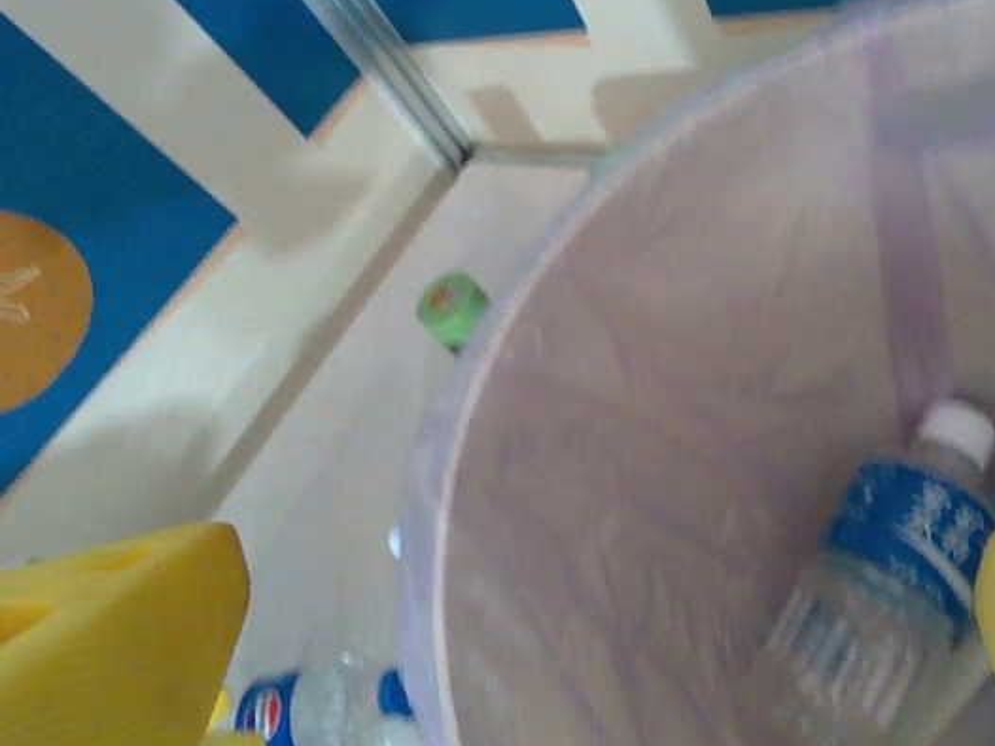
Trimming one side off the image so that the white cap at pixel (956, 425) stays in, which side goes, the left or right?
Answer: left
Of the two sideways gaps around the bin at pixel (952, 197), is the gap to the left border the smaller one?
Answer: no
